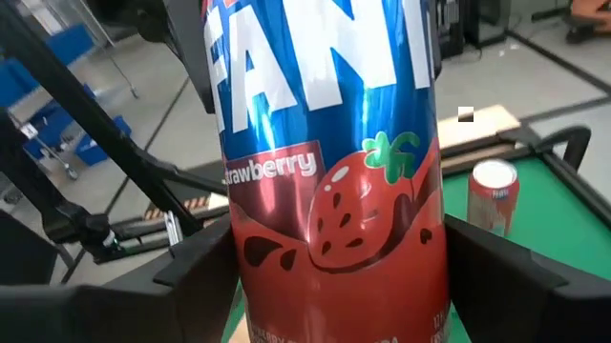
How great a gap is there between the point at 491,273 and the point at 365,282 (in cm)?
3.1

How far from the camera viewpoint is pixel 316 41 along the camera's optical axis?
70 millimetres

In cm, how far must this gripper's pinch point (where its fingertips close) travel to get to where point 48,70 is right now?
52.8

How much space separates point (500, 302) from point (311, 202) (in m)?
0.050

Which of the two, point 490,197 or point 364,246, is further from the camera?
point 490,197

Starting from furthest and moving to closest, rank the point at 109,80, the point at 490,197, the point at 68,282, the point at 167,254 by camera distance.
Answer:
the point at 109,80 > the point at 68,282 > the point at 490,197 > the point at 167,254

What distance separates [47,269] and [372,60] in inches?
106.78

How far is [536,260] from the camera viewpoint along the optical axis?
2.69 inches

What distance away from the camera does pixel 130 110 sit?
390.3 cm

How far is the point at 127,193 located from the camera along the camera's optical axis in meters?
2.580

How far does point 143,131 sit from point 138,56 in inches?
103.22

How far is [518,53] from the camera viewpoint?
229.9cm

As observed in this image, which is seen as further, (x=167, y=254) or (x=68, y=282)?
(x=68, y=282)

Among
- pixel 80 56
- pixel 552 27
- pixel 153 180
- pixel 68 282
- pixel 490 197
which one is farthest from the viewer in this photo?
pixel 80 56

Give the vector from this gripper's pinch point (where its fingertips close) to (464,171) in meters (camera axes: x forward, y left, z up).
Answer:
(0.488, -0.297, 0.021)

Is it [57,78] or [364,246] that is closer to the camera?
[364,246]

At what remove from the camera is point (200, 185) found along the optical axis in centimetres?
59.4

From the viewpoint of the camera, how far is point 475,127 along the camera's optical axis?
68.0cm

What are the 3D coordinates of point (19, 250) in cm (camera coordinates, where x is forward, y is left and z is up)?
(189.4, 178.3, -47.9)

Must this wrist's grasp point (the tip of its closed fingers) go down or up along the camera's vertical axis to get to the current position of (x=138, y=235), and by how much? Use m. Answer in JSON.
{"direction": "down", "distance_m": 0.139}

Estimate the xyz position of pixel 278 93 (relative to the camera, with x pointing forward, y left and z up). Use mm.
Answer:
(74, 7, 19)

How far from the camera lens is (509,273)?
0.225 ft

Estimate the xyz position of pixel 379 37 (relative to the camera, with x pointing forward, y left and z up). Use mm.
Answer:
(72, -17, 32)

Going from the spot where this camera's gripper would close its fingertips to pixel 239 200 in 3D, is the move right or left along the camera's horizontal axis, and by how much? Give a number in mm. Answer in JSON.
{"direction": "left", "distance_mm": 29}

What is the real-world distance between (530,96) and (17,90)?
13.733 ft

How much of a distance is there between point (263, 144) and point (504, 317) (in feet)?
0.229

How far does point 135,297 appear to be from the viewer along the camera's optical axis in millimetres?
49
